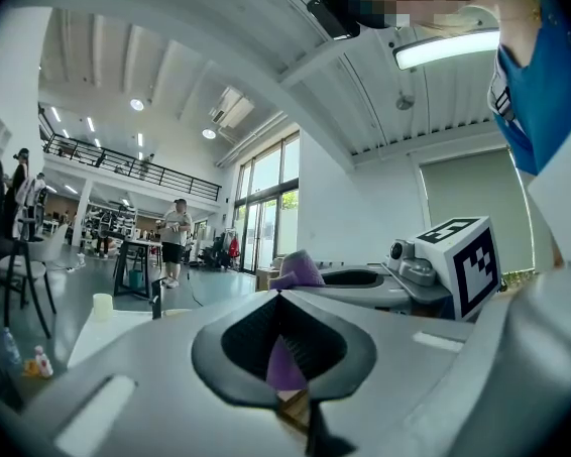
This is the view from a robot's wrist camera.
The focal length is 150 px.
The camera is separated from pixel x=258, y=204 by 199.4 inches.
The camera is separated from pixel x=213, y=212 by 257.6 inches.
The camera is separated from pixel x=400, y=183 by 83.5 inches.
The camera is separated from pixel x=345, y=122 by 71.9 inches.
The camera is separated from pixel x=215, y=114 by 152.1 inches.
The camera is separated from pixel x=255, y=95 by 145.3 inches.
